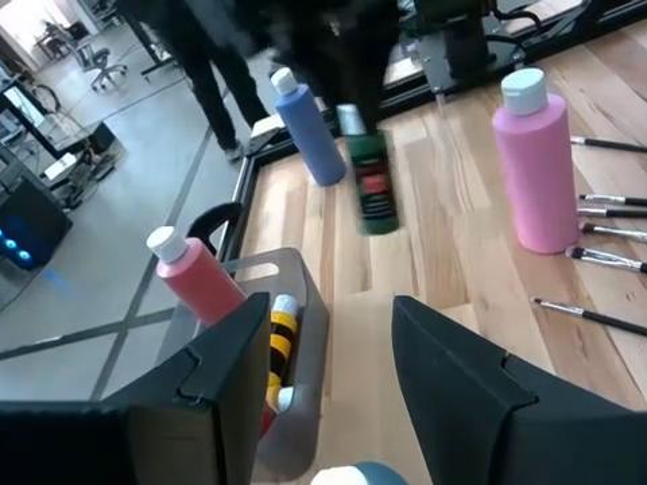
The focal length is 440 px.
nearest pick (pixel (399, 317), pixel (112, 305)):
Pixel (399, 317).
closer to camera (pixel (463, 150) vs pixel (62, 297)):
Pixel (463, 150).
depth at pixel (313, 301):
43.8 centimetres.
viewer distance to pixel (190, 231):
61.3 centimetres.
